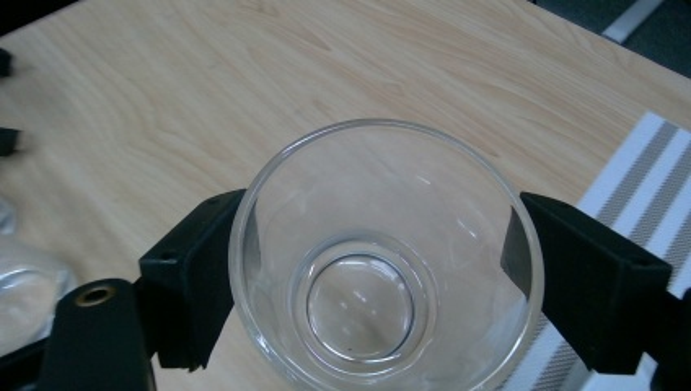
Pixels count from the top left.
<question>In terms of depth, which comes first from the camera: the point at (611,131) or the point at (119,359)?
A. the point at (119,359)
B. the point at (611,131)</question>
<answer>A</answer>
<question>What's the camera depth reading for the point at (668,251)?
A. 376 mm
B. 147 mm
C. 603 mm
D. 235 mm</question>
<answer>D</answer>
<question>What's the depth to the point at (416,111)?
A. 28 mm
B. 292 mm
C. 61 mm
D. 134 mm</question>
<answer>B</answer>
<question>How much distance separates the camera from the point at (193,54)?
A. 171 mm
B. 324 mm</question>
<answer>B</answer>
